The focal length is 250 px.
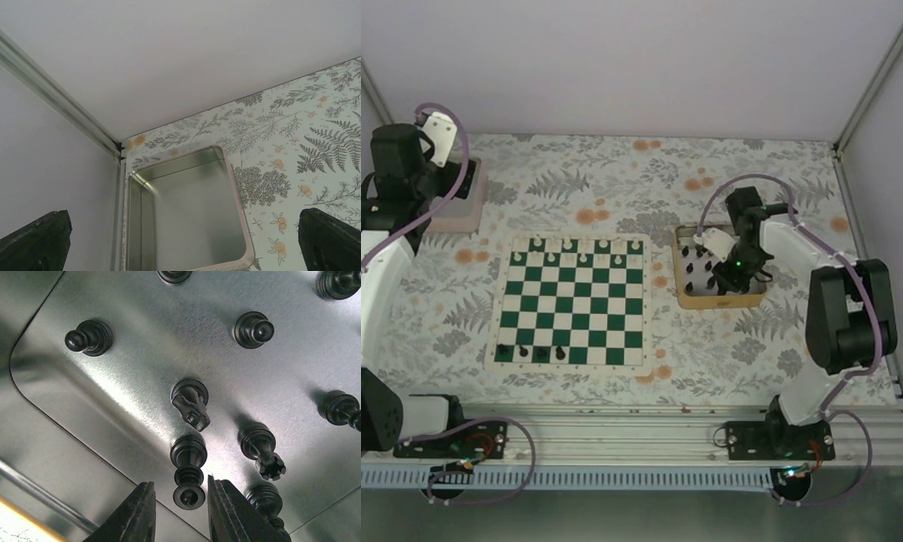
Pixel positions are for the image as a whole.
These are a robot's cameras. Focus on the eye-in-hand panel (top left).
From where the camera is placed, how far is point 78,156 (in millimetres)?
489

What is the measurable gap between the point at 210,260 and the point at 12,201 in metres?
0.298

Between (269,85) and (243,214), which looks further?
(269,85)

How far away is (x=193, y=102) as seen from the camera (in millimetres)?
528

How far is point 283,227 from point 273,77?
291 millimetres

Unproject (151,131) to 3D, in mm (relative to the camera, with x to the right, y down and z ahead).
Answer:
(-66, -9, 564)

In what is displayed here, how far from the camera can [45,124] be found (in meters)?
0.434

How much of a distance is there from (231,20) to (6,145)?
0.393 m

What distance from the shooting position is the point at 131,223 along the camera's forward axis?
41.0 centimetres

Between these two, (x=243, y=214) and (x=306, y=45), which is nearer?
(x=243, y=214)

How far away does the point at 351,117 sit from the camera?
1.317 ft

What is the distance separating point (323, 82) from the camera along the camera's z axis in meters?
0.459

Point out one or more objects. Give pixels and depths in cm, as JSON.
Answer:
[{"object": "pale pinkish tray", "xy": [237, 204], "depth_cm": 34.6}]

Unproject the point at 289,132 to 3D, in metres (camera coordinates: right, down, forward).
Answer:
(0.192, -0.006, 0.430)

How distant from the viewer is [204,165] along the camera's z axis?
0.456 meters

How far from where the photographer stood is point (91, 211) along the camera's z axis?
0.469 meters

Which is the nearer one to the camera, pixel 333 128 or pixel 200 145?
pixel 333 128

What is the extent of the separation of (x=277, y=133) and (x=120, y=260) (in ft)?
1.200
